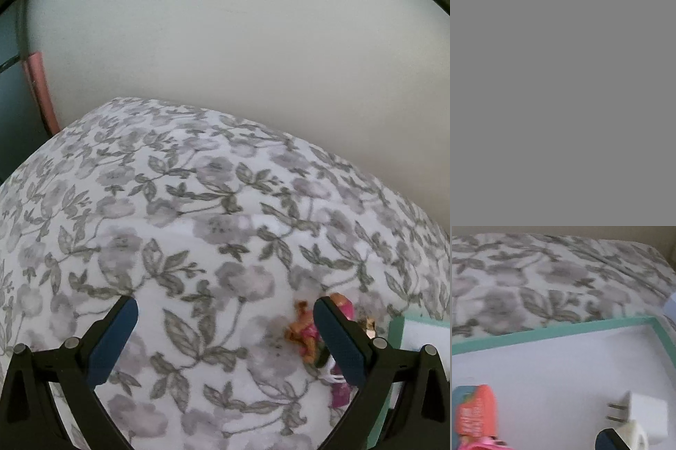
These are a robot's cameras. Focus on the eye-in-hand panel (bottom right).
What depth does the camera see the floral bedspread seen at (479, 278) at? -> 11.9 in or so.
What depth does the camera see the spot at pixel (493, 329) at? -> 9.8 in or so.
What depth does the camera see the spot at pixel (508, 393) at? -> 8.0 in or so.
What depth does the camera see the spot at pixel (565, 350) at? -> 9.7 in or so.
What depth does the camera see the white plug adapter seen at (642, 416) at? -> 7.4 in or so.
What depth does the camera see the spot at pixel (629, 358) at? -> 10.2 in or so.
